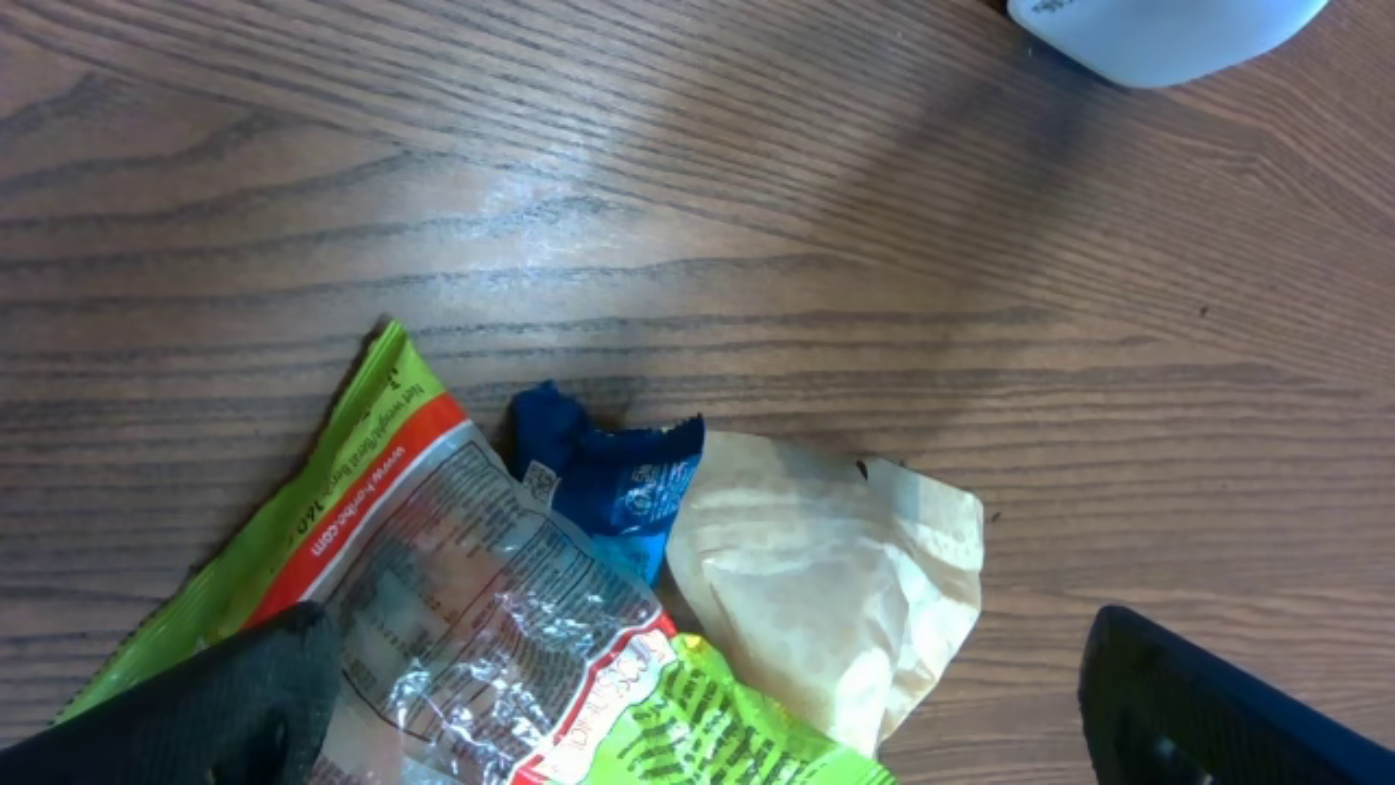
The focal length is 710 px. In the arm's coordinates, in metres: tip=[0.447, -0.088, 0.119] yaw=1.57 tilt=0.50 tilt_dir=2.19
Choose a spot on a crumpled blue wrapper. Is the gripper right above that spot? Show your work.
Crumpled blue wrapper: at (611, 472)
Spot straight below the gripper: (537, 459)
Gap right in the picture ≈ 0.016 m
Gap up in the picture ≈ -0.001 m
Picture right, in the arm's axes = (cos(yaw), sin(yaw)) = (cos(1.57), sin(1.57)) = (0.001, 1.000)
Picture up, in the arm's axes = (-sin(yaw), cos(yaw)) = (-1.000, 0.001)
Move = gap right · picture right + gap up · picture up = 0.016 · (0.001, 1.000) + (-0.001) · (-1.000, 0.001) = (0.001, 0.016) m
New position = tip + move = (0.447, -0.088) + (0.001, 0.016) = (0.448, -0.072) m
Distance to move = √(0.001² + 0.016²) = 0.016 m
Lined up (within 0.02 m)? 0.016 < 0.02, so yes
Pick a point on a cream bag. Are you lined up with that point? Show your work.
Cream bag: at (818, 578)
Spot straight below the gripper: (537, 459)
Gap right in the picture ≈ 0.075 m
Gap up in the picture ≈ -0.037 m
Picture right, in the arm's axes = (cos(yaw), sin(yaw)) = (cos(1.57), sin(1.57)) = (0.001, 1.000)
Picture up, in the arm's axes = (-sin(yaw), cos(yaw)) = (-1.000, 0.001)
Move = gap right · picture right + gap up · picture up = 0.075 · (0.001, 1.000) + (-0.037) · (-1.000, 0.001) = (0.037, 0.075) m
New position = tip + move = (0.447, -0.088) + (0.037, 0.075) = (0.484, -0.013) m
Distance to move = √(0.037² + 0.075²) = 0.084 m
Lined up (within 0.02 m)? 0.084 ≥ 0.02, so no
